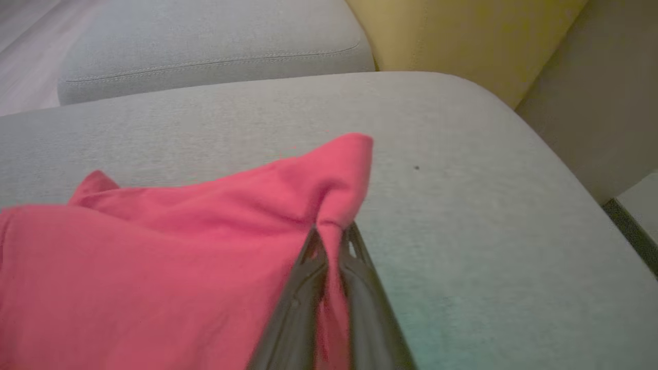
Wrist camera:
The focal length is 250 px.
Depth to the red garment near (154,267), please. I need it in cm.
approx. 13.3 cm

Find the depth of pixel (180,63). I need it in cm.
approx. 38.6 cm

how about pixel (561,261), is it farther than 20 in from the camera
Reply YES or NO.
NO

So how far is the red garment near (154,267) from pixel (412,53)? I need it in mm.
approx. 472 mm

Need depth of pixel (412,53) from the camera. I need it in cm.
approx. 42.4 cm

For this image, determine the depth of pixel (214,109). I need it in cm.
approx. 25.4 cm

